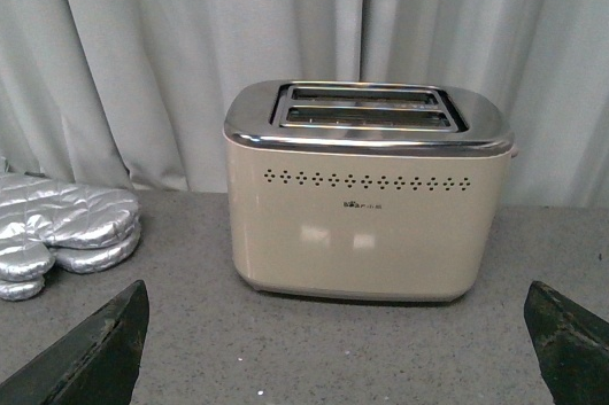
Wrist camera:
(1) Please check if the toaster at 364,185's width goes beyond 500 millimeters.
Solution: no
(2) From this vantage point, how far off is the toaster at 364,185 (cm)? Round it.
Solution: Somewhere near 38 centimeters.
